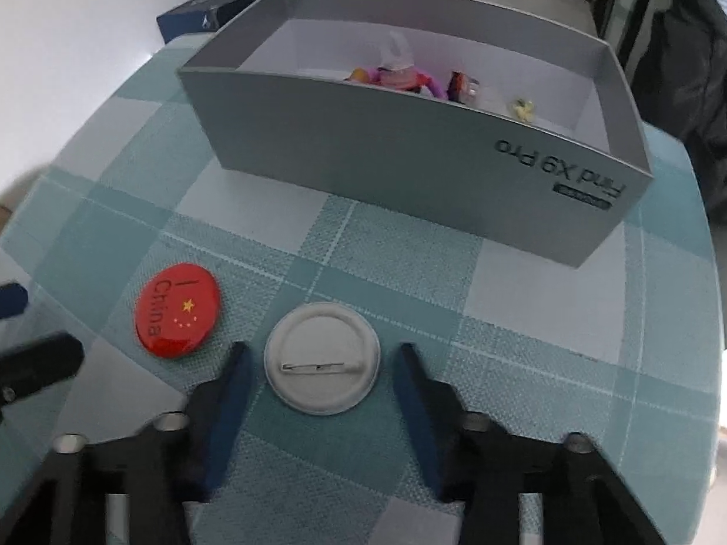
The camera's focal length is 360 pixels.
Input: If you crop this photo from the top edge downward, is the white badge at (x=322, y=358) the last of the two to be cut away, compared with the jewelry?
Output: yes
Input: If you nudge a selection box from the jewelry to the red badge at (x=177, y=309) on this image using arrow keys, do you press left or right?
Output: left
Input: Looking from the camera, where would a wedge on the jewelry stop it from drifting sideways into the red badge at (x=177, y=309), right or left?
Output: left
